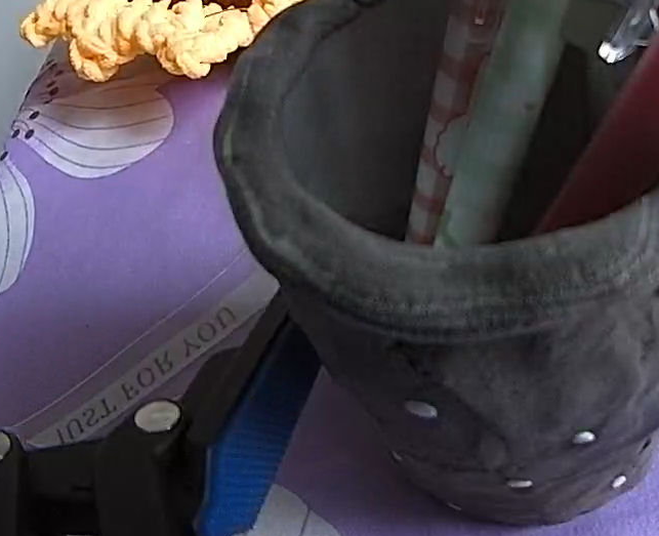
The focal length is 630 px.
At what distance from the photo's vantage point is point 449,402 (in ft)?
0.232

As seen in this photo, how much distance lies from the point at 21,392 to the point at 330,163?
15.3cm

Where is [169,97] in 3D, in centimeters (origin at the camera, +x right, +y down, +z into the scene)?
(-7.3, -7.0, 26.7)

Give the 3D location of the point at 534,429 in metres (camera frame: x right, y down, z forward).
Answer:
(0.025, 0.022, 0.077)

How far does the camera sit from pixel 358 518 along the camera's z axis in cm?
13.8

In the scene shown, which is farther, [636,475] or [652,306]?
[636,475]

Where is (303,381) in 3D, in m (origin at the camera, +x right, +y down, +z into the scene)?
(-0.005, 0.021, 0.115)

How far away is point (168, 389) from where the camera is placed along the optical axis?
17.6 centimetres

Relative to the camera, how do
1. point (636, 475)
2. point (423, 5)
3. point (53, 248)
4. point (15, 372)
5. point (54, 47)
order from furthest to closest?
point (54, 47)
point (53, 248)
point (15, 372)
point (636, 475)
point (423, 5)

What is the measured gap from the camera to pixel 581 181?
0.238ft

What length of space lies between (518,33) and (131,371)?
15.0cm

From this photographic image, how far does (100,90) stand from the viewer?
0.943ft

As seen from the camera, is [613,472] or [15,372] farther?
[15,372]

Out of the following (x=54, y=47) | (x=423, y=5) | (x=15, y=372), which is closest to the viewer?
(x=423, y=5)

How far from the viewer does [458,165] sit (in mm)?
93

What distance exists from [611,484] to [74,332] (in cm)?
16.6

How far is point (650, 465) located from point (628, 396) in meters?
0.058

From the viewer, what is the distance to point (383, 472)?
143 mm

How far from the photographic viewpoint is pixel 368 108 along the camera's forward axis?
0.322ft

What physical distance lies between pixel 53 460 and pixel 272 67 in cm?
6.9

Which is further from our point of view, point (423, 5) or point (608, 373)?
point (423, 5)

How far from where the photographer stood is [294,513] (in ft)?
0.469

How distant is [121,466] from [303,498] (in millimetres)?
73
